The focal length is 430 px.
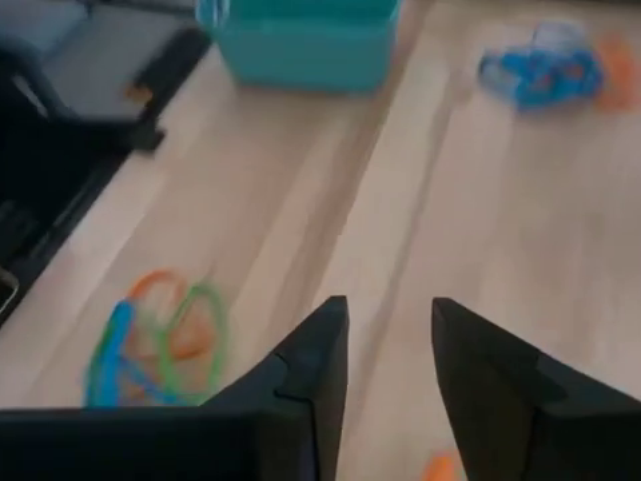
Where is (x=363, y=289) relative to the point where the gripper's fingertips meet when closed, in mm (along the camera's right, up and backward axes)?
(9, -11, -155)

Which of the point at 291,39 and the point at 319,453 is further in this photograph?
the point at 291,39

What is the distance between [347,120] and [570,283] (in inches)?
7.79

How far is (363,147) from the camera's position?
1.064 ft

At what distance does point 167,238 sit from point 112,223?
46mm

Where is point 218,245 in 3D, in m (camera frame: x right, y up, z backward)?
(-0.068, -0.003, -0.294)

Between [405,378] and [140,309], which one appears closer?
[405,378]

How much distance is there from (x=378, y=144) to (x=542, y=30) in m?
0.199

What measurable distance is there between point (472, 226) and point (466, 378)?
0.697ft

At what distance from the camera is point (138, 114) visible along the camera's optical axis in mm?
370

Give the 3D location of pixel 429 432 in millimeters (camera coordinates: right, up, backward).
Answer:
(56, -98, -216)

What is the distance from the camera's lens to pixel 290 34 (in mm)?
310

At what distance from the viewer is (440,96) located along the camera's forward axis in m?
0.343

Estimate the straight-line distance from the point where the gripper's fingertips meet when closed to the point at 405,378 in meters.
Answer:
0.139

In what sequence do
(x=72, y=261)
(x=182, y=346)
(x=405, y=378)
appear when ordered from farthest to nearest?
(x=72, y=261), (x=182, y=346), (x=405, y=378)

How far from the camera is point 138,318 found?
27.3 cm

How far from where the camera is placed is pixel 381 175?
0.308 meters

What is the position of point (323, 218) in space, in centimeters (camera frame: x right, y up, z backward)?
(0.3, 1.5, -29.5)

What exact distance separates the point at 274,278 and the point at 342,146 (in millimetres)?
118

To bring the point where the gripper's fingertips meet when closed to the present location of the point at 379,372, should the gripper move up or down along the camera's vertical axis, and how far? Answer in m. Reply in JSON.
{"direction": "down", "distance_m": 0.053}

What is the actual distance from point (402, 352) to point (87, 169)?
10.76 inches

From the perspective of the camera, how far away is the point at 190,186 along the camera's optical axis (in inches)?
12.80

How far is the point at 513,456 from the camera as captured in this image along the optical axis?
0.063 meters

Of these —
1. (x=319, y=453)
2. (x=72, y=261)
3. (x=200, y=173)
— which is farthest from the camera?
(x=200, y=173)

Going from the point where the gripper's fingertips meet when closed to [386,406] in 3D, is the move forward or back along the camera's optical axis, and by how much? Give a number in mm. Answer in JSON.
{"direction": "forward", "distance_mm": 118}

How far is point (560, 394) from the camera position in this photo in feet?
0.198

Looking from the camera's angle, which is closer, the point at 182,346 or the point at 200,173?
the point at 182,346
